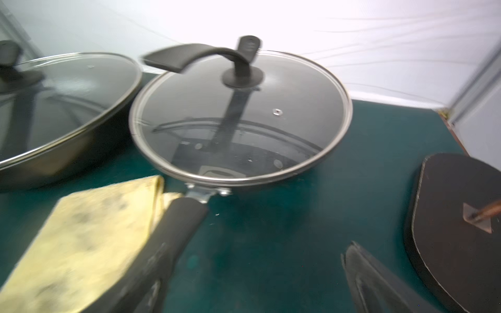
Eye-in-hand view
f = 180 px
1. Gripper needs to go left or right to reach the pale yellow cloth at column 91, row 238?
Left.
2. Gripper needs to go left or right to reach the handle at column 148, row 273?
Left.
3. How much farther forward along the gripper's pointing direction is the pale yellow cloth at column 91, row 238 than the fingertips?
0.082 m.
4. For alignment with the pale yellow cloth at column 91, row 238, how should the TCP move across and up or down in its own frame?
Left: 0.197 m, down: 0.091 m.
